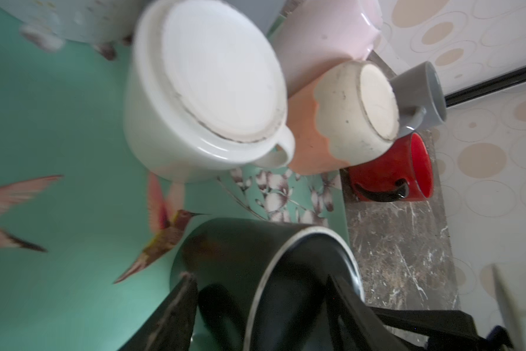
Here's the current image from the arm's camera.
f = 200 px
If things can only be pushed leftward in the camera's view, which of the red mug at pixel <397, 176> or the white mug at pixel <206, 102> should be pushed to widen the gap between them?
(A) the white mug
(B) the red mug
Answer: (A)
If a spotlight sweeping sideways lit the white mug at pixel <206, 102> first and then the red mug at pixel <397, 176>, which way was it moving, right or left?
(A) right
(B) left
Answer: (A)
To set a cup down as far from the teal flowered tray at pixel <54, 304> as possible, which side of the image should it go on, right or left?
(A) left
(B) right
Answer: (B)
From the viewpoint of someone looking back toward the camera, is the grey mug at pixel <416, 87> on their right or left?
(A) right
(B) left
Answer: (B)
